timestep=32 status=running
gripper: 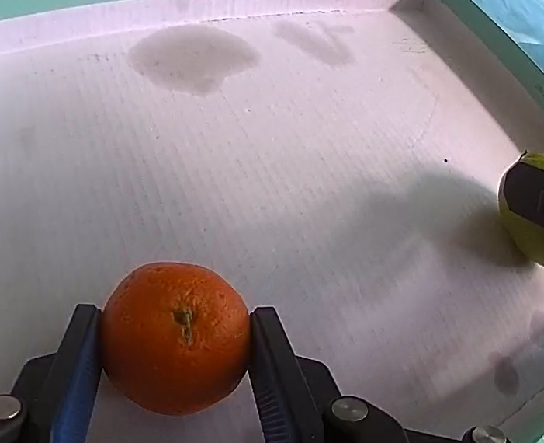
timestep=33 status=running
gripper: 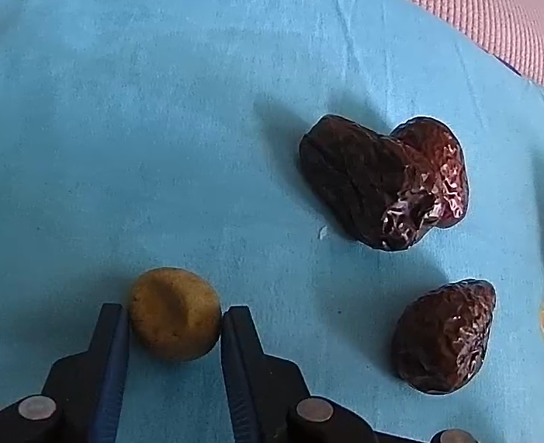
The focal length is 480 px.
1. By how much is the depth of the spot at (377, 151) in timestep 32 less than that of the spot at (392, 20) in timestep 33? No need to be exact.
6 cm.
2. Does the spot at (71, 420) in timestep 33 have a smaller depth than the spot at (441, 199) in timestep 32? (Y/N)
Y.
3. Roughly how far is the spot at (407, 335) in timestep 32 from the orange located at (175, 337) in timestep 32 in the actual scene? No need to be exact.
9 cm.
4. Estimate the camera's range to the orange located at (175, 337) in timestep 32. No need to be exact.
10 cm.
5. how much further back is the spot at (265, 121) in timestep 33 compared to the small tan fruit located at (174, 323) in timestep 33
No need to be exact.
6 cm.
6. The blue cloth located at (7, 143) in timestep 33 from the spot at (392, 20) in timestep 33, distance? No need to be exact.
22 cm.
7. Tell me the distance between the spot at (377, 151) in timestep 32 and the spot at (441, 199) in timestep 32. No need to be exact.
3 cm.
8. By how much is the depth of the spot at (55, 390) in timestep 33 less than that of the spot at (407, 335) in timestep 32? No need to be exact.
7 cm.
